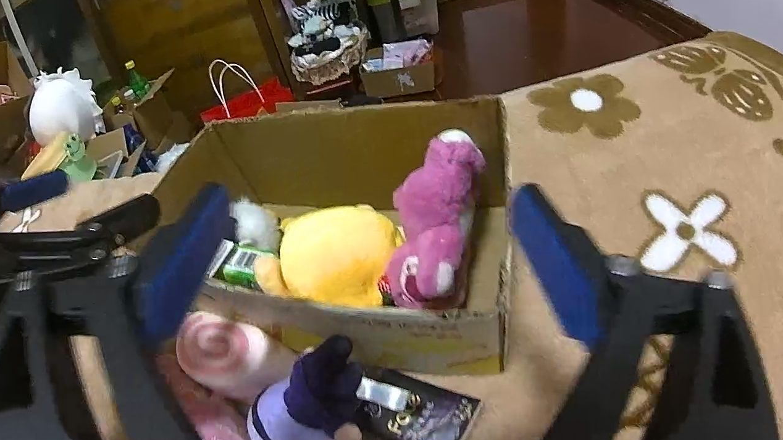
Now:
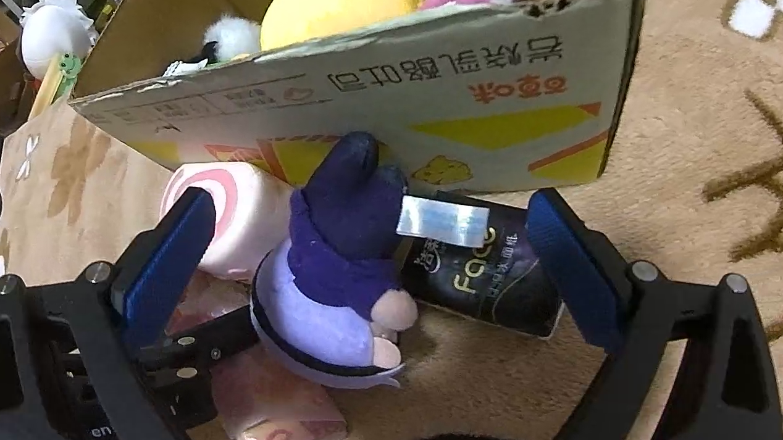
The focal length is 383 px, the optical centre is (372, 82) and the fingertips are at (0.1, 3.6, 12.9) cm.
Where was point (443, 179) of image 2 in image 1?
[390, 362]
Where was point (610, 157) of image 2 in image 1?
[508, 360]
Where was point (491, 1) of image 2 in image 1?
[438, 273]
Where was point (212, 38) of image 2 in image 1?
[233, 215]
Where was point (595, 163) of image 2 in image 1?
[494, 366]
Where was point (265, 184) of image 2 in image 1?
[270, 346]
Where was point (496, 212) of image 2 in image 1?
[420, 388]
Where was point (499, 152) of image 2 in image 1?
[426, 355]
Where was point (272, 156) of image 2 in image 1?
[278, 328]
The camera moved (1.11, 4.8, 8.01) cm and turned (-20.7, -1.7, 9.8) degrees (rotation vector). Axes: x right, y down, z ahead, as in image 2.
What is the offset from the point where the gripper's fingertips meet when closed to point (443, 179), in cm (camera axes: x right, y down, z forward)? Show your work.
Same point in image 1: (390, 362)
Lens distortion: too large to triangulate
Estimated depth ≈ 14.3 cm
Right of the camera ≈ 2.8 cm
Down from the camera ≈ 3.7 cm
Offset = (right, down, depth) − fingertips = (2.8, 3.7, 14.3) − (0.1, 3.6, 12.9) = (2.7, 0.1, 1.4) cm
Would the fingertips close on that exact spot? maybe
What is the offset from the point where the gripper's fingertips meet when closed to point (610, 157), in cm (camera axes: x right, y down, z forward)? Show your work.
Same point in image 1: (508, 360)
Lens distortion: too large to triangulate
Estimated depth ≈ 13.9 cm
Right of the camera ≈ 10.2 cm
Down from the camera ≈ 3.2 cm
Offset = (right, down, depth) − fingertips = (10.2, 3.2, 13.9) − (0.1, 3.6, 12.9) = (10.1, -0.4, 1.0) cm
Would the fingertips close on that exact spot? no
